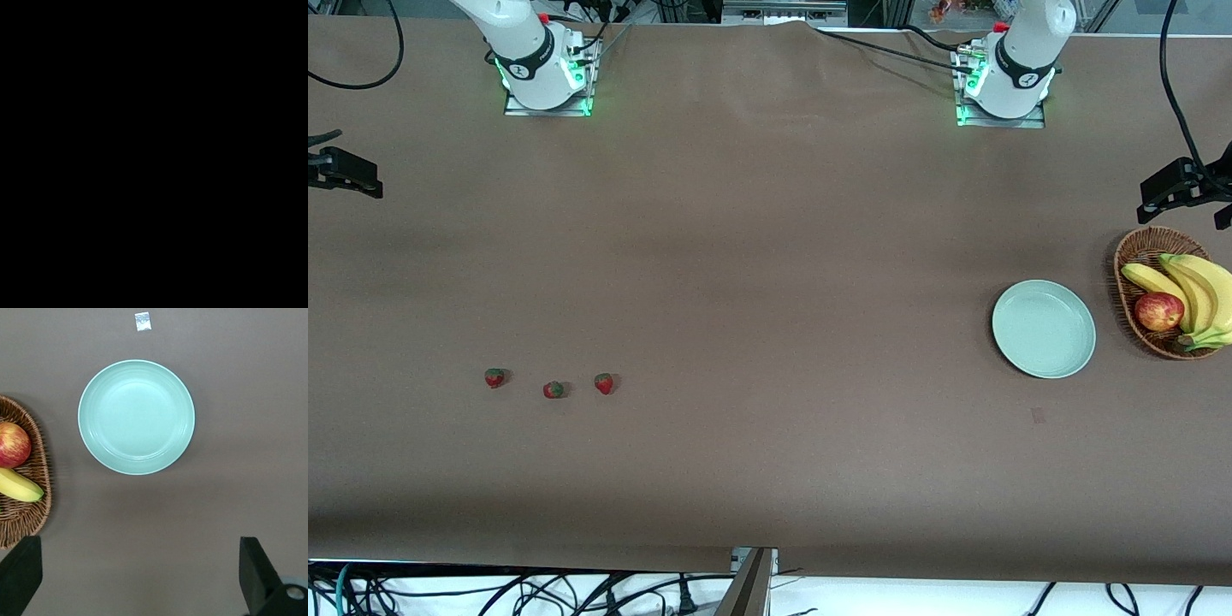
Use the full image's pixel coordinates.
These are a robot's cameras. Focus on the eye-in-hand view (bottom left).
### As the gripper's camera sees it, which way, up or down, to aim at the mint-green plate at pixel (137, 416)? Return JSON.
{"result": "up"}

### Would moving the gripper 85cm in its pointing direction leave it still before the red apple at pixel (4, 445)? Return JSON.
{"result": false}

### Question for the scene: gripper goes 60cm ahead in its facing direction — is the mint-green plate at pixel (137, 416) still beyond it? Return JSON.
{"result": false}

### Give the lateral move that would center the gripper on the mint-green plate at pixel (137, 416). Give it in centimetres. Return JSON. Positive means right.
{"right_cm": -3.5}

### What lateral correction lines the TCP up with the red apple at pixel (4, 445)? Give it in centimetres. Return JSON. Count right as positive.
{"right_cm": -24.0}

